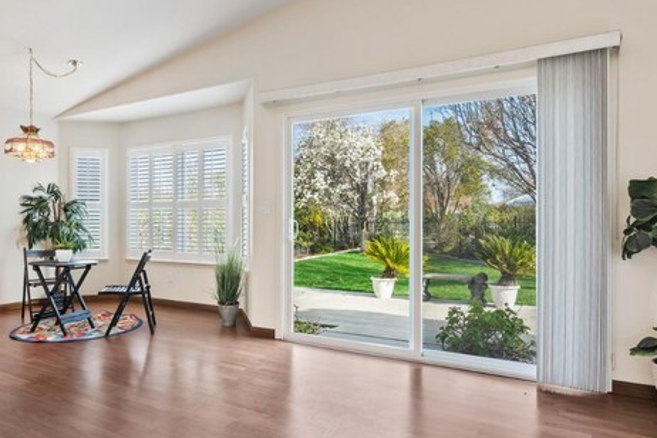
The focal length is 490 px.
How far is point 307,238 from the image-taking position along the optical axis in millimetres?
4635

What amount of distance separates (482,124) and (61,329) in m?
4.26

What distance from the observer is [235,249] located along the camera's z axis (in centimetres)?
545

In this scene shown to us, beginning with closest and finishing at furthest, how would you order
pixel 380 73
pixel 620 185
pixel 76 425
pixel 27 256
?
1. pixel 76 425
2. pixel 620 185
3. pixel 380 73
4. pixel 27 256

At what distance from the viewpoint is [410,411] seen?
3.03m

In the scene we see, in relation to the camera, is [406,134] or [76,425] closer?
[76,425]

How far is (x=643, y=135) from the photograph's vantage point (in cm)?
321

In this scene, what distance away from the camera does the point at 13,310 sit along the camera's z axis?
235 inches

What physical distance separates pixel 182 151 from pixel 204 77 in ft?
5.05

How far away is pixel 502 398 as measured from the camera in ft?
10.8

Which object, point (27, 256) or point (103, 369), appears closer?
point (103, 369)

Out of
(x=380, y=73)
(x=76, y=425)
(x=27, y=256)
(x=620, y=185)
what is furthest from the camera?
(x=27, y=256)

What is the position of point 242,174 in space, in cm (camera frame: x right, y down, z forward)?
(-103, -54, 579)

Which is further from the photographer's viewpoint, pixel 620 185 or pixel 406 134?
pixel 406 134

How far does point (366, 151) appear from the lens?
4327 mm

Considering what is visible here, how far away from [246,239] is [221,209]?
807 mm

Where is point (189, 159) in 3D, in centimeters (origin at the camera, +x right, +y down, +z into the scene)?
(-180, -76, 624)

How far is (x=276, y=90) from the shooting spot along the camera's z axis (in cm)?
454

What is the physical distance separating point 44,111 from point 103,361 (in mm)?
3846

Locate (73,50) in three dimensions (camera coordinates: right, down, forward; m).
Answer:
(-2.47, -1.63, 4.58)

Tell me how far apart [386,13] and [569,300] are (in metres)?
2.60

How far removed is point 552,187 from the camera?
340cm

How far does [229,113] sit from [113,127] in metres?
2.03
